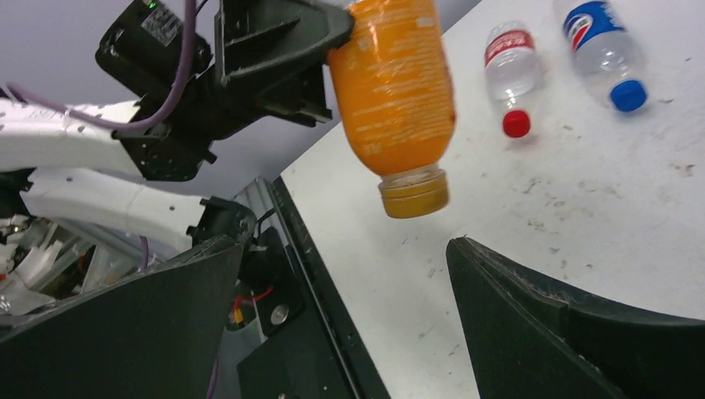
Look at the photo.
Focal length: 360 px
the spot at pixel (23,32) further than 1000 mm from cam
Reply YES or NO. NO
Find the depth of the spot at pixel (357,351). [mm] 402 mm
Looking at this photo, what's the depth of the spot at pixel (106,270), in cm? 54.7 cm
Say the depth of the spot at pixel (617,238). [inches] 12.8 in
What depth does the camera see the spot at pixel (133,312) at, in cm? 7.7 cm
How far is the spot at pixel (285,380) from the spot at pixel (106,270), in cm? 33.8 cm
